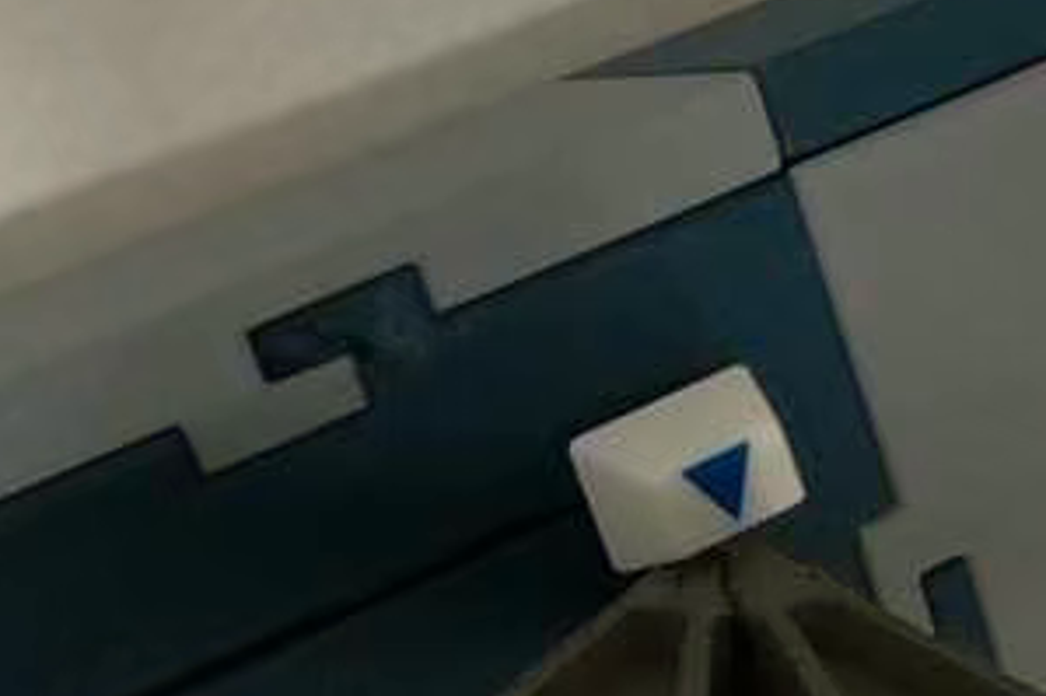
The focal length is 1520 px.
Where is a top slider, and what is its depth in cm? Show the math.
Position in the image: (687, 487)
Endpoints: (591, 513), (784, 430)
Size in pixels = √((784 - 591)² + (513 - 430)²) = 210 px
Physical size ≈ 1.9 cm
Depth = focal length × physical size / size in pixels = 1520 × 1.9 / 210 = 13.8 cm
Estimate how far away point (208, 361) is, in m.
0.133
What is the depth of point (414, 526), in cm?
14.1
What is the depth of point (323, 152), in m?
0.218
